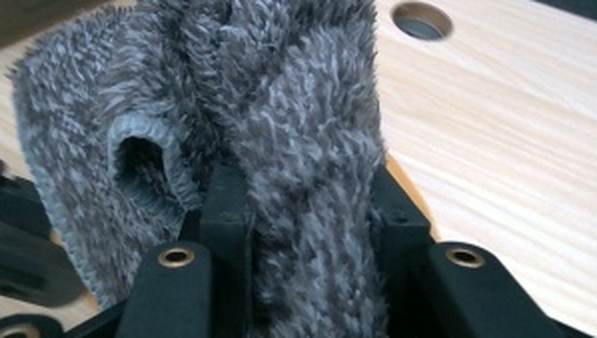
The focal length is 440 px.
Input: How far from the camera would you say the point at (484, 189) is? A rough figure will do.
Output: Approximately 11 inches.
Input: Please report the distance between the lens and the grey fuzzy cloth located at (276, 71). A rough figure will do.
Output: Roughly 3 inches from the viewpoint.
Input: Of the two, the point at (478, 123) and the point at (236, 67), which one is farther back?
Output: The point at (478, 123).
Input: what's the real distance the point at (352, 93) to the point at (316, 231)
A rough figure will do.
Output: I'd say 1 inch.
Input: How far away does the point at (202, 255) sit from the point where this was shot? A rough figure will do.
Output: The depth is 3 inches.
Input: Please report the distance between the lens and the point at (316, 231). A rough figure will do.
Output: 3 inches, roughly.
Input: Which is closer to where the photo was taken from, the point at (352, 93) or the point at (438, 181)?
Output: Going with the point at (352, 93).
